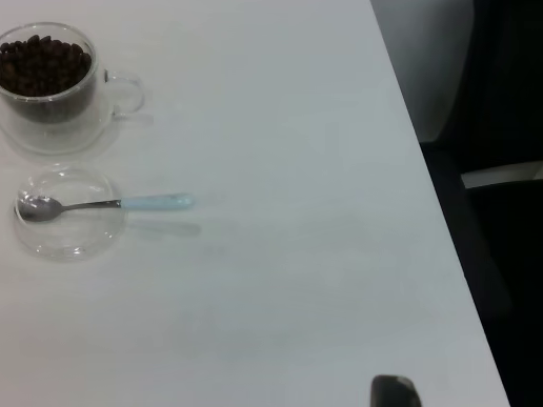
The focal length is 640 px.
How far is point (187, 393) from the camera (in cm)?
46.5
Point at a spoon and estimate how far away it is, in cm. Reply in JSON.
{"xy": [34, 208], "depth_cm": 52.4}
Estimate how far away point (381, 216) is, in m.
0.563
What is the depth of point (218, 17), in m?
0.670
